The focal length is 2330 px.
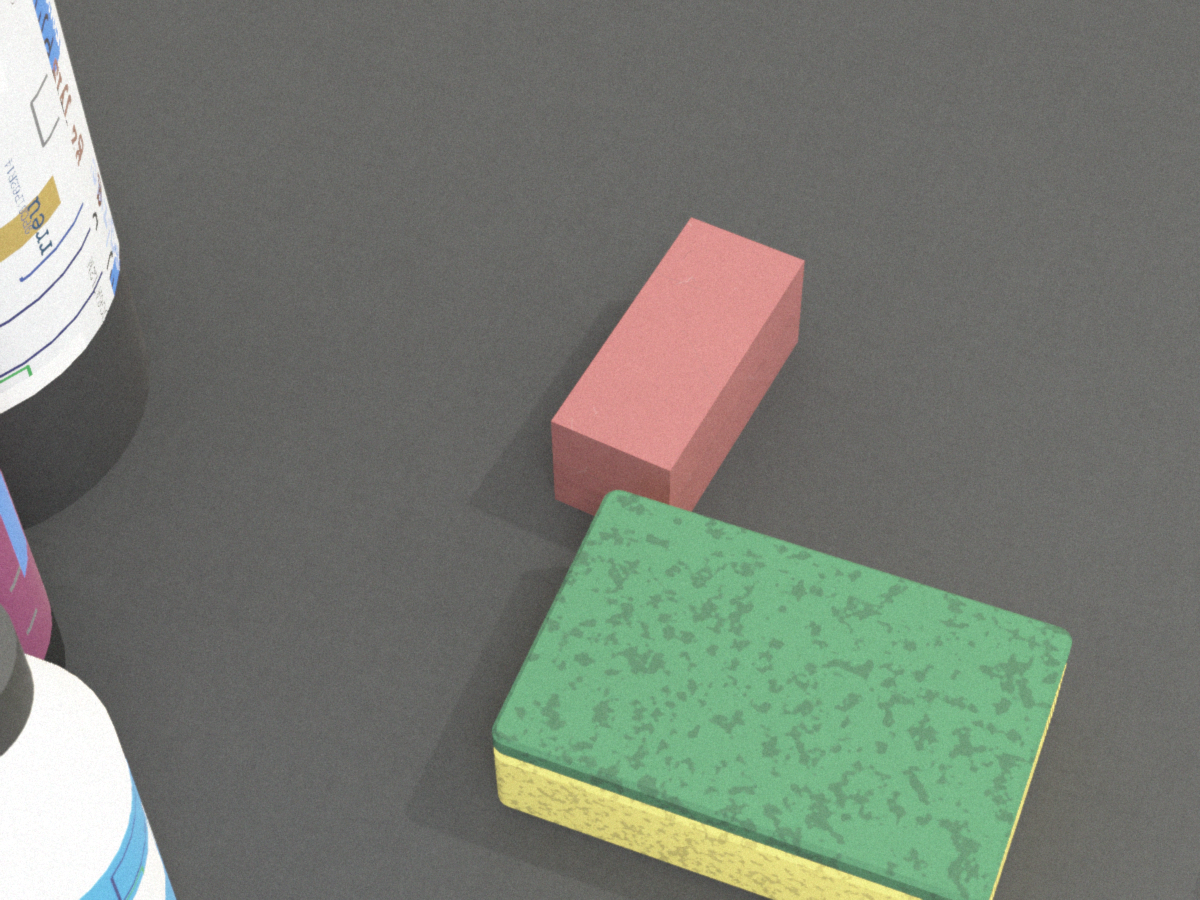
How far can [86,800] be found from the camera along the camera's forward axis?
0.376 metres

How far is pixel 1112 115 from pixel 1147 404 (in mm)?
93

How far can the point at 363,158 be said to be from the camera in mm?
583

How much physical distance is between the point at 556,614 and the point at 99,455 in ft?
0.392

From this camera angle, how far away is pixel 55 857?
1.223ft

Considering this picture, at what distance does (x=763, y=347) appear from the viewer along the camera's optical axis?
0.519 meters

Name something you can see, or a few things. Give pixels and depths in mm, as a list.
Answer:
- block [679, 372]: 504 mm

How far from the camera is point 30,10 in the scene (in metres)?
0.436

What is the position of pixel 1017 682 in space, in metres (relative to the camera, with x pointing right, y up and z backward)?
(0.082, -0.046, -0.456)

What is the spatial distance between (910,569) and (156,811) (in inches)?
6.62

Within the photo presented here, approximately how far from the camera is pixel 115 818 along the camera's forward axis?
1.263 feet

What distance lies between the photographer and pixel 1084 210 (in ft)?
1.867

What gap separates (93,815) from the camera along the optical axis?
0.378 m

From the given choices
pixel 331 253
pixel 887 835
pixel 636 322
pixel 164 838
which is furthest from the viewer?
pixel 331 253

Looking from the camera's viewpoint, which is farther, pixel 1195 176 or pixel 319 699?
pixel 1195 176

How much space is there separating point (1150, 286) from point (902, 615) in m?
0.134

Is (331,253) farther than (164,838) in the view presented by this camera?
Yes

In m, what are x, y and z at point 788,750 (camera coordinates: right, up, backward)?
(0.036, -0.058, -0.448)
